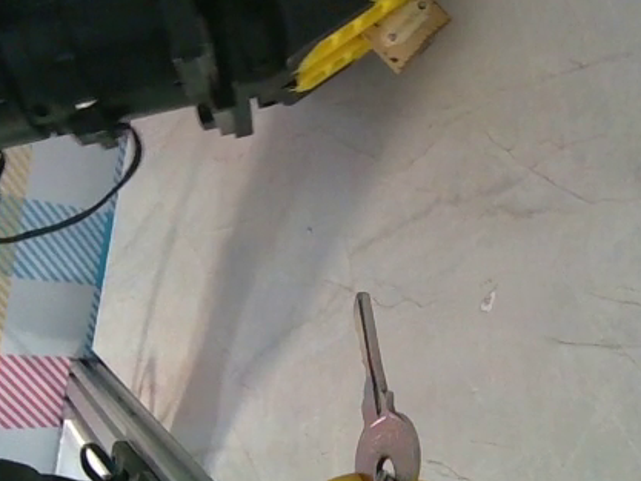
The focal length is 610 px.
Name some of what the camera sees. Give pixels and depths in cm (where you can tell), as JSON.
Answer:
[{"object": "key", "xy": [374, 380]}, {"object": "padlock", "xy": [408, 25], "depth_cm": 24.5}]

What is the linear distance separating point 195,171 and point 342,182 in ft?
0.658

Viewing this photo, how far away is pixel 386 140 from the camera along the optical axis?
301mm

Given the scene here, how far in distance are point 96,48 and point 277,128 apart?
187 millimetres

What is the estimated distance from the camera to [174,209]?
20.43 inches

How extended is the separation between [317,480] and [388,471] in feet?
0.764

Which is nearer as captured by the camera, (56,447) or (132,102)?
(132,102)

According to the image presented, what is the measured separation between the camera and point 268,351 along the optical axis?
0.362 metres

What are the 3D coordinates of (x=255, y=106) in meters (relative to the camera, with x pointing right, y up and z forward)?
(-0.043, 0.091, 0.426)

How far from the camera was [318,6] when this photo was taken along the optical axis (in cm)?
21.9

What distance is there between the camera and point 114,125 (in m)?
0.235

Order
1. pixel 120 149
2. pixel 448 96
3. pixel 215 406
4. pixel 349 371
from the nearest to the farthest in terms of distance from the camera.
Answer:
pixel 448 96
pixel 349 371
pixel 215 406
pixel 120 149

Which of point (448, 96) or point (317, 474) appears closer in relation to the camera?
point (448, 96)

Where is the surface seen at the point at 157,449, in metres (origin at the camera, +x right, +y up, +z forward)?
(-0.129, -0.166, 0.477)

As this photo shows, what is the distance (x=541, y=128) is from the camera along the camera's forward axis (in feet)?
0.736

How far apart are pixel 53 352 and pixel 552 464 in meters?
0.645

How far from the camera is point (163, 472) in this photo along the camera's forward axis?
0.458 meters

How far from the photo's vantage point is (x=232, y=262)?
0.416 metres
